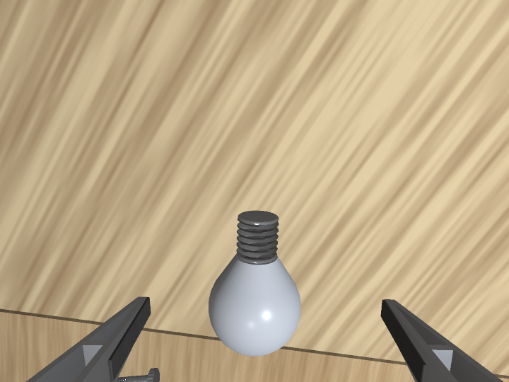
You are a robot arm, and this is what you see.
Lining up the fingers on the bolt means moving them 56mm to the left and 62mm down.
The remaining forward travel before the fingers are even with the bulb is 13mm.
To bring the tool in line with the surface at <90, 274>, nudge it left.
